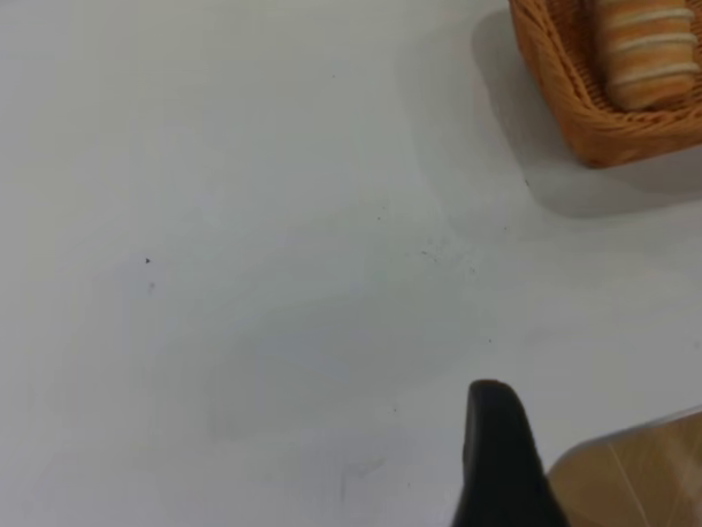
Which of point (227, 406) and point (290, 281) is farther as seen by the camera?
point (290, 281)

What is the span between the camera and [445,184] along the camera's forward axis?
0.509 metres

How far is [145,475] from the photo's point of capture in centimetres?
42.8

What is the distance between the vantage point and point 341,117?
0.546 m

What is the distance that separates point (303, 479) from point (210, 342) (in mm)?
110

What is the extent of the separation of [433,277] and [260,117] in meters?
0.193

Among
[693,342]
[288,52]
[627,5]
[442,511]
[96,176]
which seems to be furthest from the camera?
[288,52]

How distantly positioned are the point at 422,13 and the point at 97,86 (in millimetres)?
273

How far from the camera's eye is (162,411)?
1.462 ft

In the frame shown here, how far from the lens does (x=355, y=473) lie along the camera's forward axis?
0.418m

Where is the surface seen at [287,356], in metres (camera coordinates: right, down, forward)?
(-0.041, 0.060, 0.456)

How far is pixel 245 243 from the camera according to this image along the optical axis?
1.638 feet

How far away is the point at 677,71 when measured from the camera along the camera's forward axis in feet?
1.545

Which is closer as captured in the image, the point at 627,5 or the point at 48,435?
the point at 48,435

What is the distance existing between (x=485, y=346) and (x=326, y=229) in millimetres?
139

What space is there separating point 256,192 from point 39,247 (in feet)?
0.519

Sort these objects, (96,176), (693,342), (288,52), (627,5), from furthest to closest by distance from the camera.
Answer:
(288,52), (96,176), (627,5), (693,342)

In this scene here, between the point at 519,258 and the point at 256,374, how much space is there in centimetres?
19.2

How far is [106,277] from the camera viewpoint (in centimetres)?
49.5

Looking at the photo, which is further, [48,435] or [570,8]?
[570,8]

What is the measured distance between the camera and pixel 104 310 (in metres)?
0.483

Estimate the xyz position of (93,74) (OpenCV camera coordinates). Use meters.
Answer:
(-0.210, -0.155, 0.586)

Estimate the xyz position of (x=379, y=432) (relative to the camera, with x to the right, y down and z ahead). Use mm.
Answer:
(17, 103, 428)
